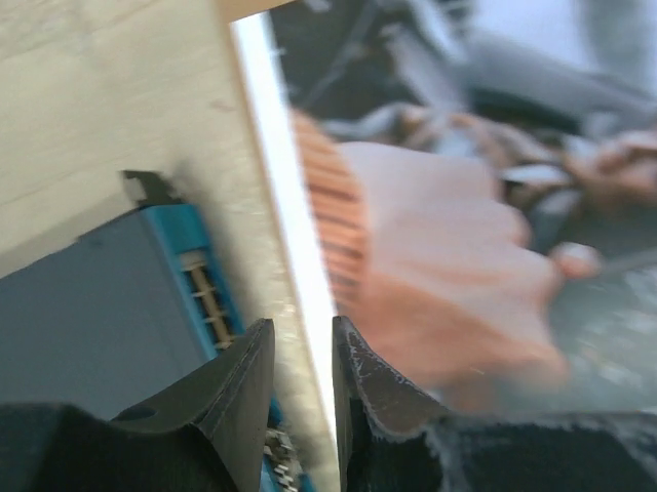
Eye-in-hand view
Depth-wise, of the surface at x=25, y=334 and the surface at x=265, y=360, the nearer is the surface at x=265, y=360.
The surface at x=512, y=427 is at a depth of 0.032 m.
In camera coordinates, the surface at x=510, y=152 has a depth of 0.203 m.
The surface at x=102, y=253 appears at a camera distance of 0.213 m.
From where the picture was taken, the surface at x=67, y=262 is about 0.218 m away.
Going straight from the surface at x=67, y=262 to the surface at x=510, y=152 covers 0.221 m.
